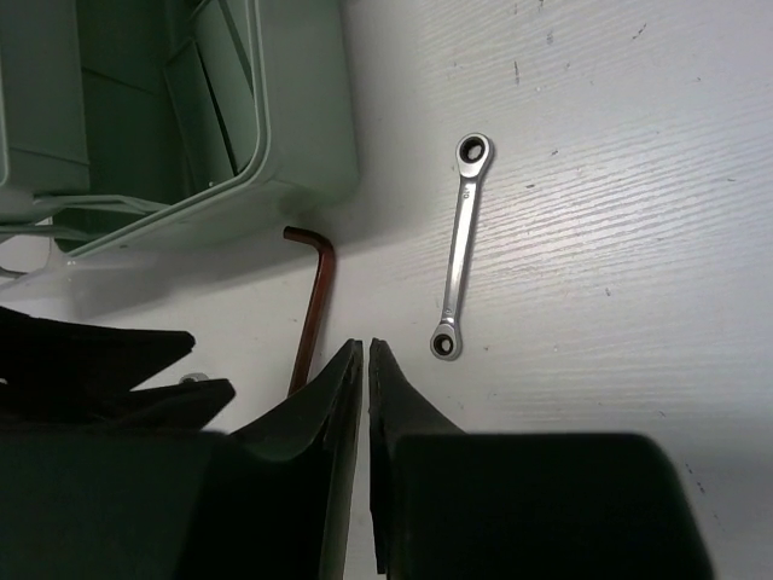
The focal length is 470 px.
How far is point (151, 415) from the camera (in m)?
0.213
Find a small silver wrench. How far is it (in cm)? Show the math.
Location: (476, 150)
Endpoints: (447, 359), (477, 132)
Size in pixels = √((477 - 447)² + (359 - 132)²) = 229 px
True size ≈ 13.9 cm
Depth = focal length · true size / size in pixels = 470 · 13.9 / 229 = 28.5 cm
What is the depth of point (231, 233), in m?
0.362
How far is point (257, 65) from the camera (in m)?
0.241
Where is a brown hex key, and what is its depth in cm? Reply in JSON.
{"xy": [326, 266], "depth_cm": 34.0}
